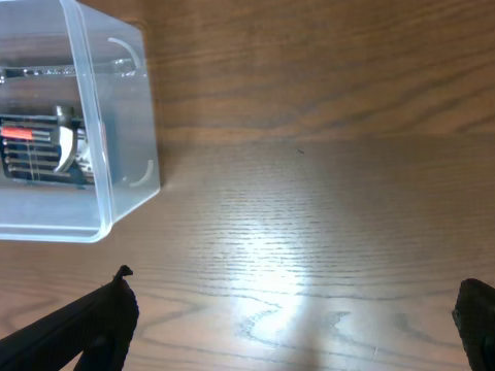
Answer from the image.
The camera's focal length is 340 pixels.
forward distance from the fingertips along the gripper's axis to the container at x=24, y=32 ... 287 mm
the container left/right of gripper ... Left
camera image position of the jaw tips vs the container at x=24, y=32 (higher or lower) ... Lower
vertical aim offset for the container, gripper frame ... Up by 72 mm
